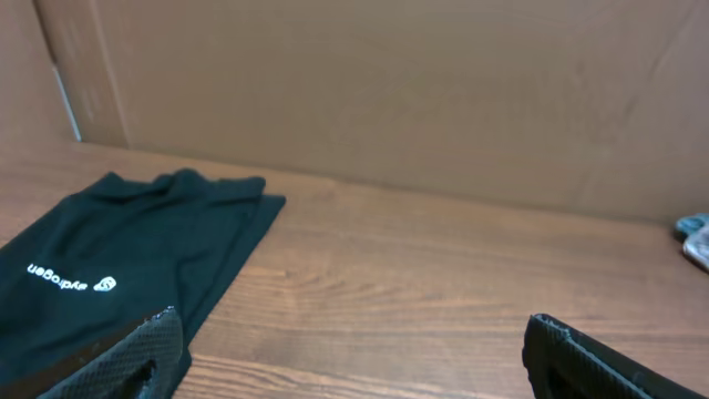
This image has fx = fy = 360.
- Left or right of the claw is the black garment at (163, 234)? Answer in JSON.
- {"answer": "left"}
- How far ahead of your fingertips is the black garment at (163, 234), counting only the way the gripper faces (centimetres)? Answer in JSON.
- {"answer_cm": 30.3}
